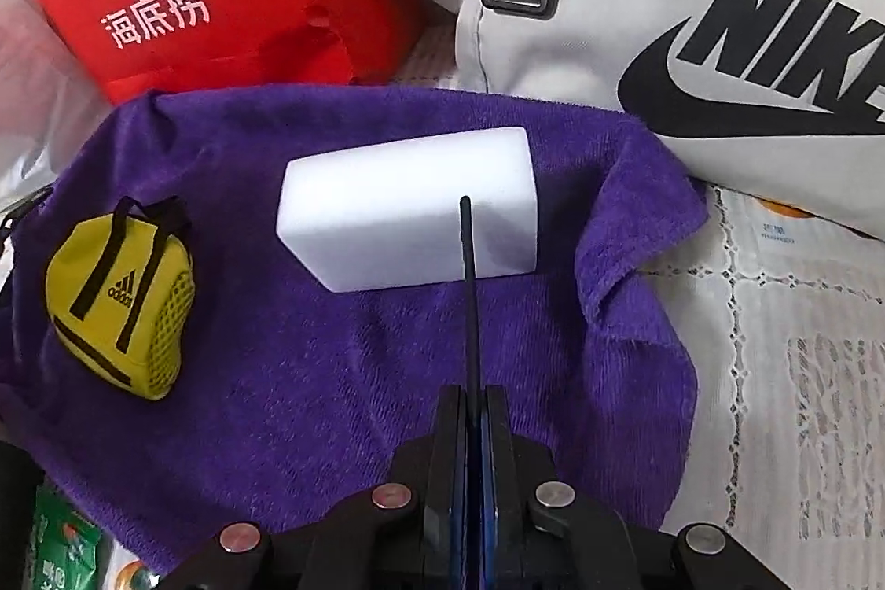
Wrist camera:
Measured from the camera, the white foam block located at (406, 204) is 5.4 inches away.
Measured from the camera, the purple towel located at (336, 385) is 6.7 inches away.
Measured from the camera, the beige Nike bag located at (744, 0) is 5.0 inches away.
Going straight from the beige Nike bag located at (744, 0) to the purple towel located at (336, 385) covers 7.9 inches.
The physical length of the white foam block located at (406, 204) comes to roughly 3.1 inches.
